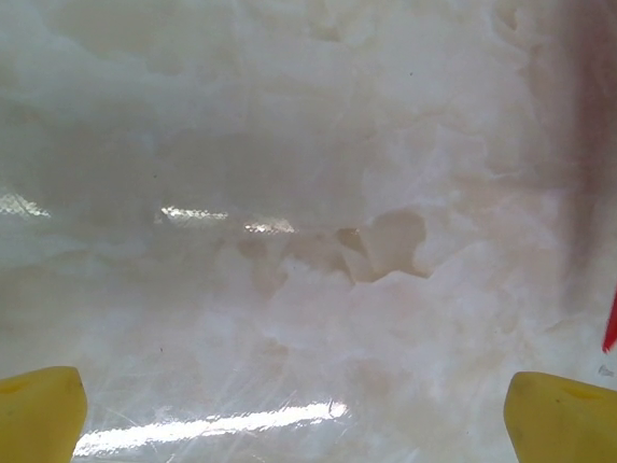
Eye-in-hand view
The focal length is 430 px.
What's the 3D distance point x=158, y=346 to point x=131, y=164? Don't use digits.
fifty-five millimetres

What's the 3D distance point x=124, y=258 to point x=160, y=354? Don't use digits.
thirty-two millimetres

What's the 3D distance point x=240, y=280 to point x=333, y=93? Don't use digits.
seventy millimetres

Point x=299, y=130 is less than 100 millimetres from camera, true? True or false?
false

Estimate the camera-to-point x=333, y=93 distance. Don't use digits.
one hundred forty-five millimetres

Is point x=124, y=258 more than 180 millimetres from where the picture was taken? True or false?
false

